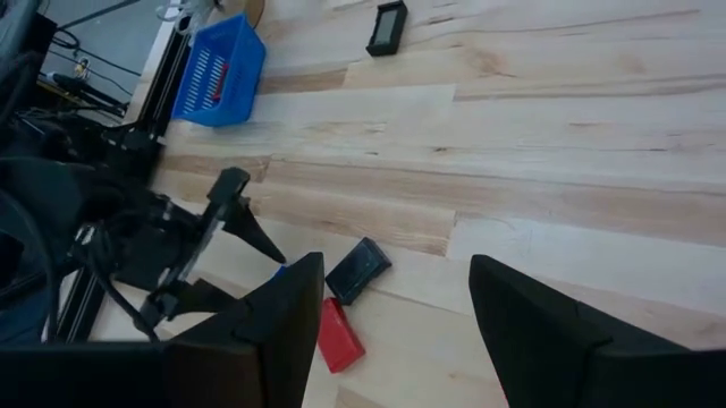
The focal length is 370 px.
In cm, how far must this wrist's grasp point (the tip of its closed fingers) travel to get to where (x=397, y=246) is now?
25.4

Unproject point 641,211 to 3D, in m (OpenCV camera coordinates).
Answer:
(0.205, 0.004, 0.269)

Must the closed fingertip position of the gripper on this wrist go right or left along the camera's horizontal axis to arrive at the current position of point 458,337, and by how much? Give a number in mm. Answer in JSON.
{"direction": "right", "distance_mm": 70}

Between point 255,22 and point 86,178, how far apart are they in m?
0.423

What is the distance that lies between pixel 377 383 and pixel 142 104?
2.245 feet

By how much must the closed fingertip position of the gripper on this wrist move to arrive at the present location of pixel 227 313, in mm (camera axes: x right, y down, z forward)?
(-36, 1, -41)

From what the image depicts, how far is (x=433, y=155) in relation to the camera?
37.0 cm

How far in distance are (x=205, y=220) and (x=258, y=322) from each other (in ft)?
1.043

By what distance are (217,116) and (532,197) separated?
424 millimetres

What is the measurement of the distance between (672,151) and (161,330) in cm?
59.8

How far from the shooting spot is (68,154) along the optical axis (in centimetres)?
34.2

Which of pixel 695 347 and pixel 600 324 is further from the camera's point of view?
pixel 695 347

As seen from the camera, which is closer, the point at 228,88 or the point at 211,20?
the point at 228,88

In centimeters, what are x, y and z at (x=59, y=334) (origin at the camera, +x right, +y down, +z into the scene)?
(-50.1, 21.3, 60.2)

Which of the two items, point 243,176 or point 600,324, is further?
point 243,176

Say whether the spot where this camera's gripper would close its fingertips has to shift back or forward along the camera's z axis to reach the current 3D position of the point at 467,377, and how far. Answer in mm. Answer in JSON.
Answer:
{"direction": "forward", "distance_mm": 187}

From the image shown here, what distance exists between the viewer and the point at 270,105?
1.718ft

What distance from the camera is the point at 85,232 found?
0.947ft

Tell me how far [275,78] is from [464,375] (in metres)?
0.455

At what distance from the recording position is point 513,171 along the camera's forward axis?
0.326m

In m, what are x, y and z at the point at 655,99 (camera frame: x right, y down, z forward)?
(0.228, -0.084, 0.285)

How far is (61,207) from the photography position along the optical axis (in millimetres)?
267

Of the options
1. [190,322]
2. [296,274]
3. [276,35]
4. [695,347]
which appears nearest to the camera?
[296,274]

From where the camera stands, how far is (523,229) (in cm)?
30.8

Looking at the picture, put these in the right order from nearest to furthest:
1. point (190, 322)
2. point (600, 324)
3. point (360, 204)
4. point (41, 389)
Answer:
1. point (41, 389)
2. point (600, 324)
3. point (360, 204)
4. point (190, 322)

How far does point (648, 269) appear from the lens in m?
0.258

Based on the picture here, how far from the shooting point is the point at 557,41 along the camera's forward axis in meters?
0.338
